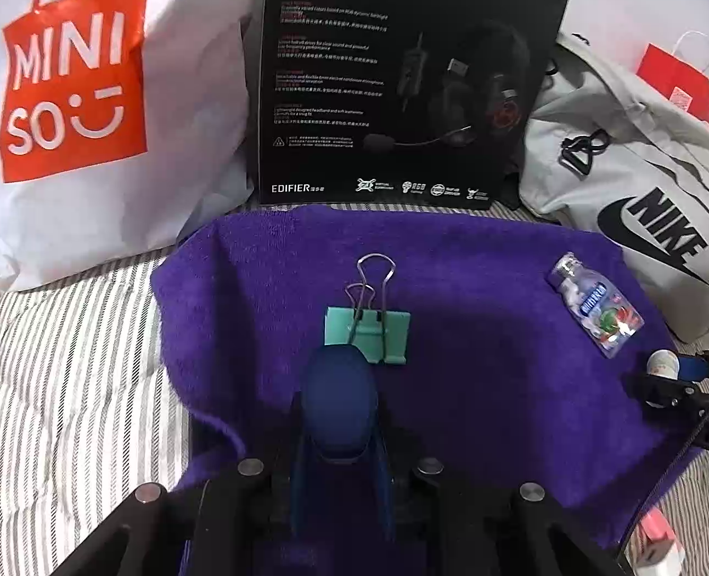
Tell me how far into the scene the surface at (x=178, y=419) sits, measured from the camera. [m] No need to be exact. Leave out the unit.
0.14

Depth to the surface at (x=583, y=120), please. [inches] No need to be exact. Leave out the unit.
9

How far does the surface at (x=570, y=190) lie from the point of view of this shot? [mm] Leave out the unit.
255

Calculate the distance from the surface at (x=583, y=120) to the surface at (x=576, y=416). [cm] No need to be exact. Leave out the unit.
25

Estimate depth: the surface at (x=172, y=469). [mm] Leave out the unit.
120

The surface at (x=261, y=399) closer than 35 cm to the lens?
yes

